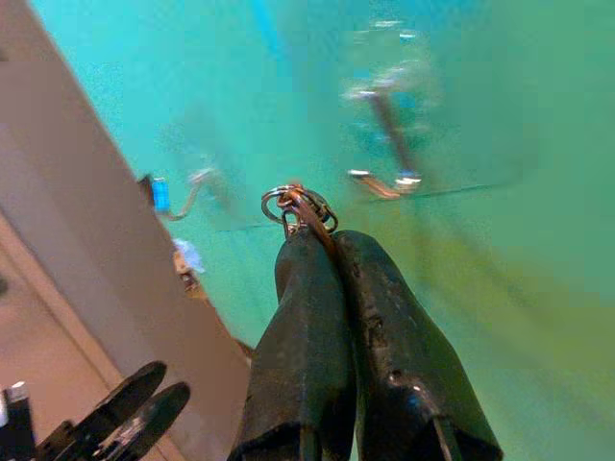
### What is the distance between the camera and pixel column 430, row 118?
approx. 3.5 inches

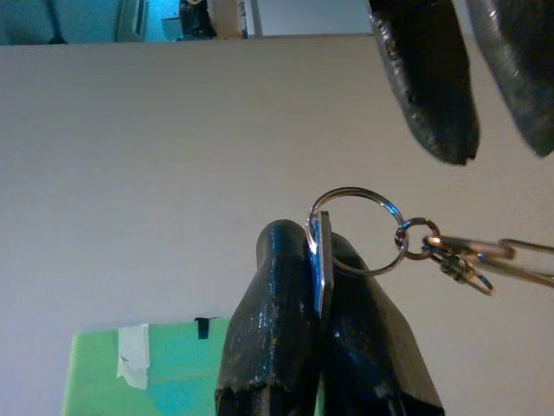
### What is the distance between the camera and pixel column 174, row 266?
approx. 23.3 inches

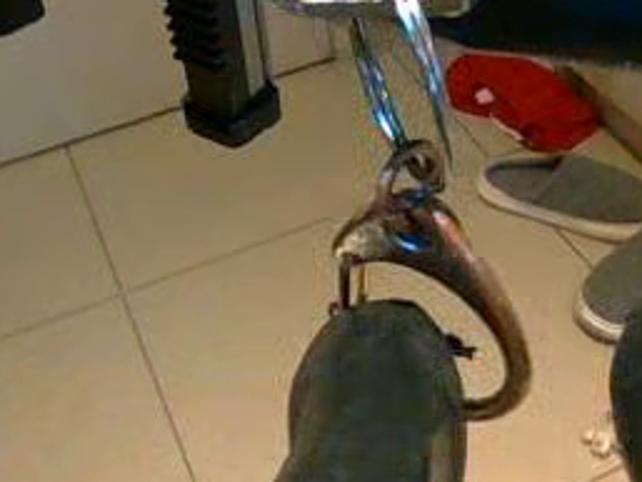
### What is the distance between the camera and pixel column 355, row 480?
approx. 2.8 inches

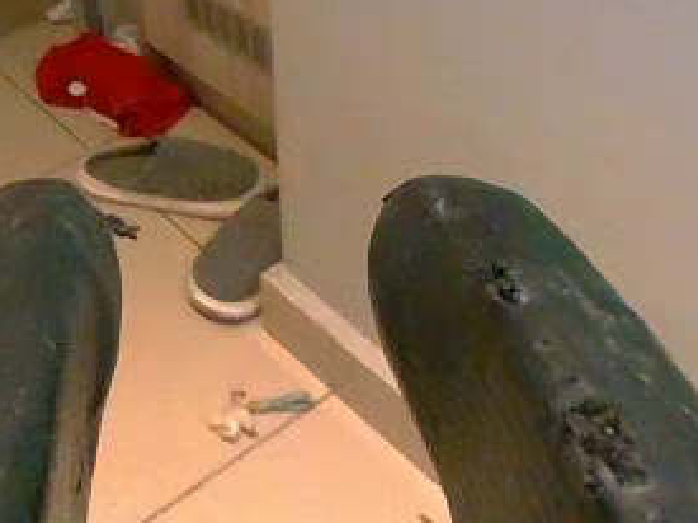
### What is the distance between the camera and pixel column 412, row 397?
approx. 3.7 inches

